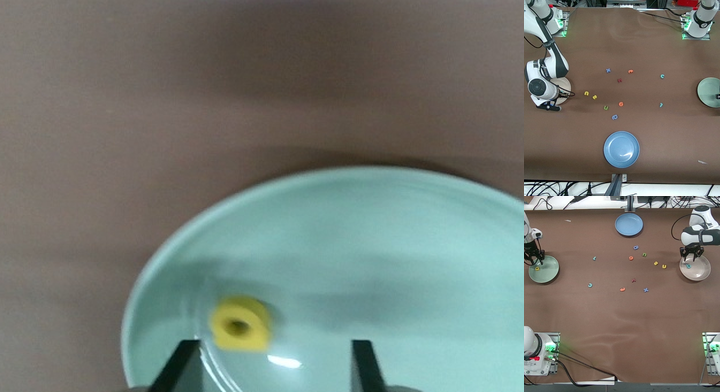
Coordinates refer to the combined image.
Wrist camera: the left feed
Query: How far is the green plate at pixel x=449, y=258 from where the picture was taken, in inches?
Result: ~6.5 in
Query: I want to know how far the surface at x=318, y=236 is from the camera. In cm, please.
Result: ~17.0 cm
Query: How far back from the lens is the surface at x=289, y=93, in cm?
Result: ~15.2 cm
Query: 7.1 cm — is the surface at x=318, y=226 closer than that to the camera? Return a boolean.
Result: false
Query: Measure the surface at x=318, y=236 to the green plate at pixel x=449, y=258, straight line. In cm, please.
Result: ~5.1 cm
